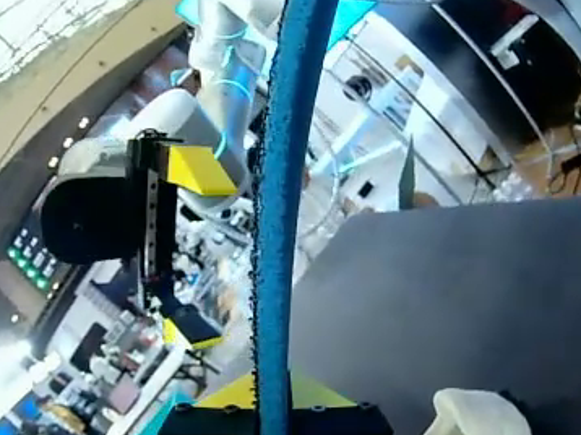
Along the viewing direction, how far away is point 99,94? Answer: 533.5 cm
What is the Euclidean distance between point 21,137 and point 417,336? Answer: 666.6 cm
Tell me the distance from the camera to point 21,137. Answer: 461.4 cm
Please identify which of point 468,226 and point 552,380 is nearest the camera. Answer: point 552,380
Point 174,364 — depth? Answer: 200.7 cm
